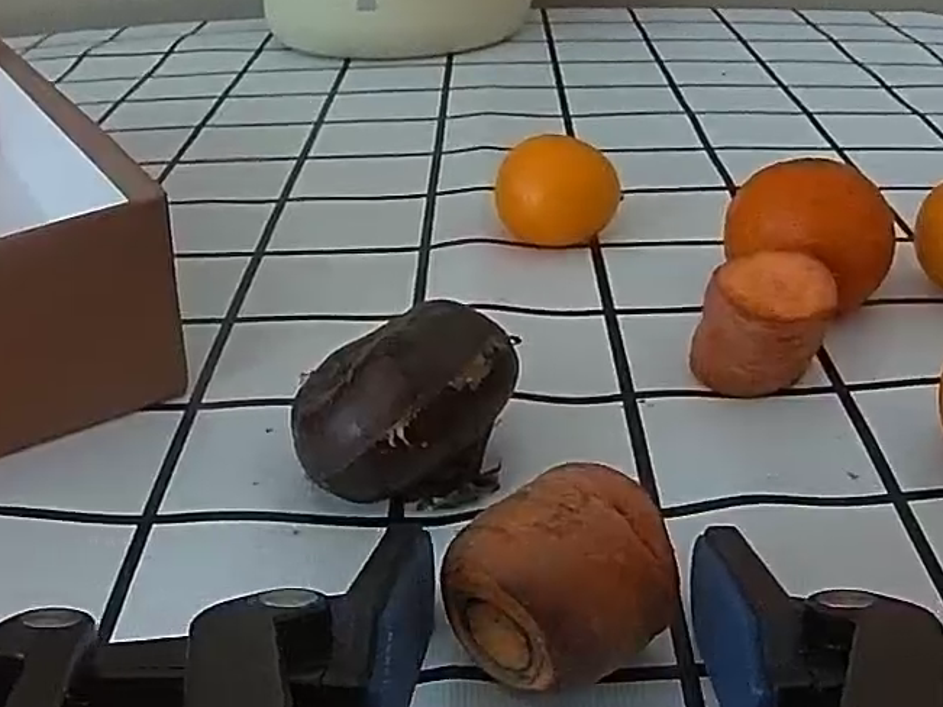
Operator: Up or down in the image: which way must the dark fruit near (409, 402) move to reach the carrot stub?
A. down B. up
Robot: A
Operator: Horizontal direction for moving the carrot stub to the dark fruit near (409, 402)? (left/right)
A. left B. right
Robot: A
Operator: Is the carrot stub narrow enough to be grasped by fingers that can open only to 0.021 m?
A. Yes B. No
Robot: B
